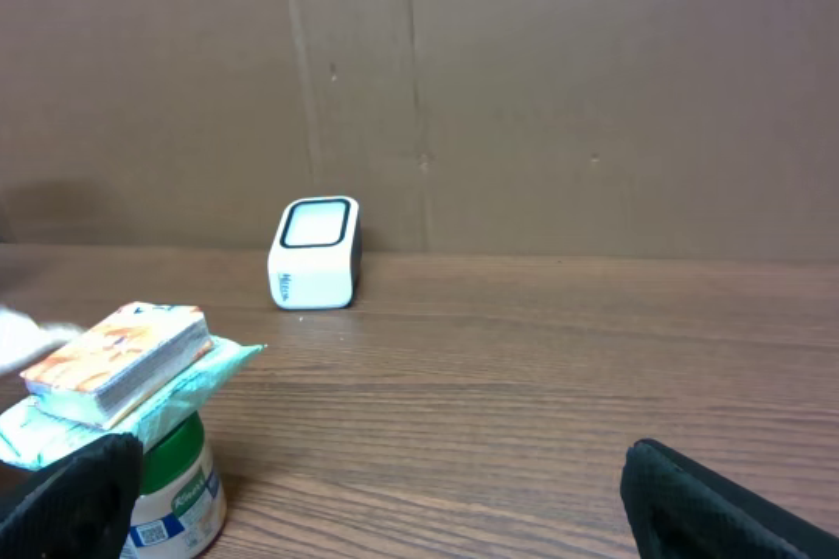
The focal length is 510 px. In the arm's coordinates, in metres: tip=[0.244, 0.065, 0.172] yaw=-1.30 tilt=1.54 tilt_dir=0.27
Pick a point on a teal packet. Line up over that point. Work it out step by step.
Teal packet: pixel (31, 437)
Going straight down, the gripper lands: below the picture
Offset right in the picture ≈ -0.173 m
Offset up in the picture ≈ 0.105 m
Picture right, in the arm's axes = (cos(yaw), sin(yaw)) = (cos(-1.30), sin(-1.30)) = (0.267, -0.964)
Picture up, in the arm's axes = (-sin(yaw), cos(yaw)) = (0.964, 0.267)
Move = offset right × picture right + offset up × picture up = -0.173 × (0.267, -0.964) + 0.105 × (0.964, 0.267) = (0.055, 0.195) m
Target = tip + move = (0.244, 0.065) + (0.055, 0.195) = (0.299, 0.260) m
Length of the move = √(0.055² + 0.195²) = 0.203 m
Lined up before moving (within 0.02 m)? 0.203 ≥ 0.02, so no
